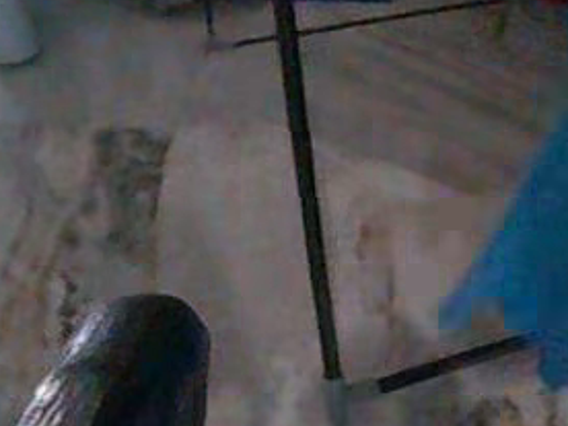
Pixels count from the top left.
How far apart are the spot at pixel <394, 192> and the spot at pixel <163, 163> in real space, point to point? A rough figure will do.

approximately 301 millimetres

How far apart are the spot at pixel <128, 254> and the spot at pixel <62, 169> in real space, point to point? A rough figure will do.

approximately 171 millimetres

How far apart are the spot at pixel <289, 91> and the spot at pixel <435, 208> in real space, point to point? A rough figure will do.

approximately 413 millimetres

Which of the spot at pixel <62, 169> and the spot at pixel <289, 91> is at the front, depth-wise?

the spot at pixel <289, 91>

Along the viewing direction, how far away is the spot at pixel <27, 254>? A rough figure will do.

approximately 1025 millimetres

